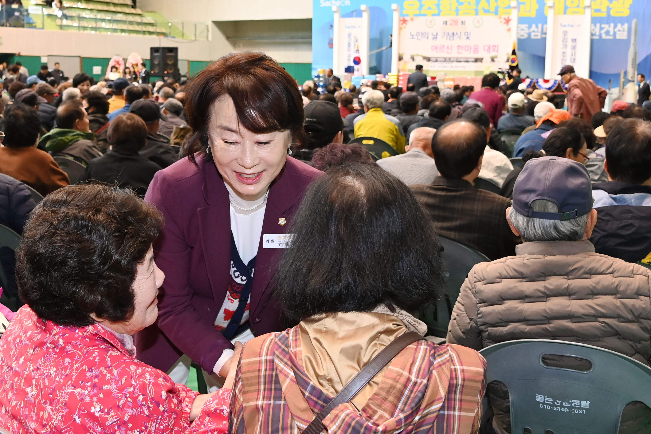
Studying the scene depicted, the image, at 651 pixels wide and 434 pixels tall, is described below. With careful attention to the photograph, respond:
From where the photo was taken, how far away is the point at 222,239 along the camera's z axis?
5.90 ft

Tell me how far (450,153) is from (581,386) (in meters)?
1.46

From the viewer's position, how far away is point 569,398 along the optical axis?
166 cm

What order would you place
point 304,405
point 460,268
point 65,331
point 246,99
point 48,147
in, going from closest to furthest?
point 304,405, point 65,331, point 246,99, point 460,268, point 48,147

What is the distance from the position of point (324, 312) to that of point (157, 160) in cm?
368

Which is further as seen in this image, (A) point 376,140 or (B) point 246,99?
(A) point 376,140

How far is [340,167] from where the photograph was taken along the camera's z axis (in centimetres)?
125

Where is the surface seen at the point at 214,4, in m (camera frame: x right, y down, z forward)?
(-4.06, -7.73, 25.56)

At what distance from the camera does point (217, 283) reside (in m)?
1.83

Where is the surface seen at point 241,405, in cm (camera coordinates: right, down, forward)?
(-14, 31, 113)

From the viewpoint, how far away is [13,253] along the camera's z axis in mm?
3058

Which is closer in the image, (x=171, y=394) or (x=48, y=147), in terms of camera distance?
(x=171, y=394)

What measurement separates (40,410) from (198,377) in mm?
1792

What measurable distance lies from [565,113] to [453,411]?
206 inches

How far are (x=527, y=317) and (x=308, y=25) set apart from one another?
23.9m

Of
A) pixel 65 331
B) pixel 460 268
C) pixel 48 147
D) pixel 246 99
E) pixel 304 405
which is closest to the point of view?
pixel 304 405

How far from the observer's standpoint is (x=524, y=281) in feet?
6.13

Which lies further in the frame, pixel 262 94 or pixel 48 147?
pixel 48 147

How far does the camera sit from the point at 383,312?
1.15 m

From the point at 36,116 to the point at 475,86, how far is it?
47.8ft

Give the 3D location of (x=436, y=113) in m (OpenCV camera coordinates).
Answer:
(0.96, -0.90, 6.16)

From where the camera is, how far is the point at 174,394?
1357 millimetres

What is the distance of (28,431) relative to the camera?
4.09 ft
